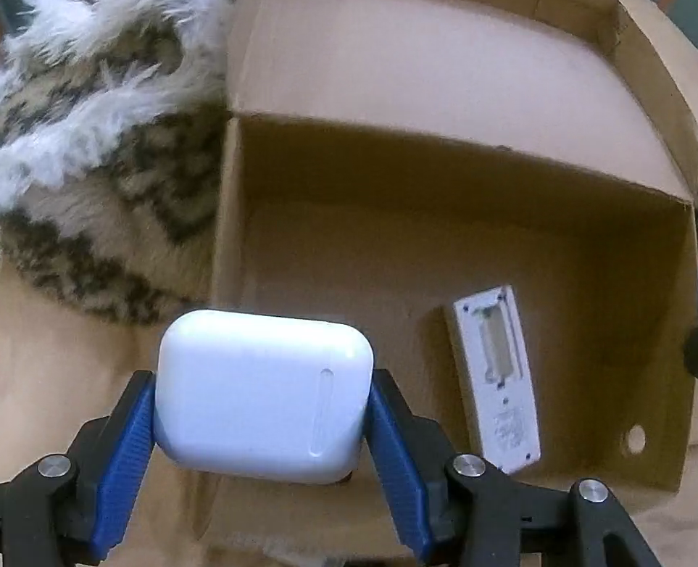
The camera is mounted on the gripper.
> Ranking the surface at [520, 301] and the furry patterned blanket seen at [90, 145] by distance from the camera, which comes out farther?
The surface at [520, 301].
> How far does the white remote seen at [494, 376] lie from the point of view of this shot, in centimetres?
Somewhere near 26.7cm.
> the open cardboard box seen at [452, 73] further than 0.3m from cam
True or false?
False.
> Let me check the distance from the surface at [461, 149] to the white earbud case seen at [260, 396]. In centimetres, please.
Roughly 14.7cm in a straight line.
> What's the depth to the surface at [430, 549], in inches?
Roughly 2.7in from the viewpoint.
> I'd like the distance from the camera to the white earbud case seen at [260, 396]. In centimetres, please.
It's 10.0cm away.
